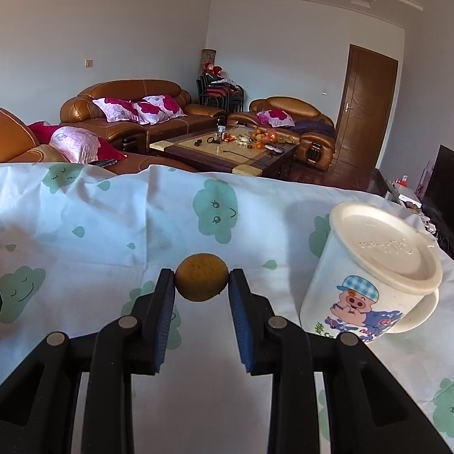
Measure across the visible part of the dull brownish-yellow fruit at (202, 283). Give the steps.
Real size ≈ 2.5 cm
Edge pixels: (202, 253), (202, 301)
Size in the image = 301 - 253 = 48 px
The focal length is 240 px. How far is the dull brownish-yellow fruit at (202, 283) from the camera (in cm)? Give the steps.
Distance from the camera = focal length * real size / size in the image = 240 * 2.5 / 48 = 12.5 cm
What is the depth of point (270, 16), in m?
3.001
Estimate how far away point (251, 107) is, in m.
3.543
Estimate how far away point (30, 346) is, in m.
0.126
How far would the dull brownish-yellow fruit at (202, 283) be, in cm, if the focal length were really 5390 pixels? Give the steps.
Distance from the camera = focal length * real size / size in the image = 5390 * 2.5 / 48 = 280.7 cm
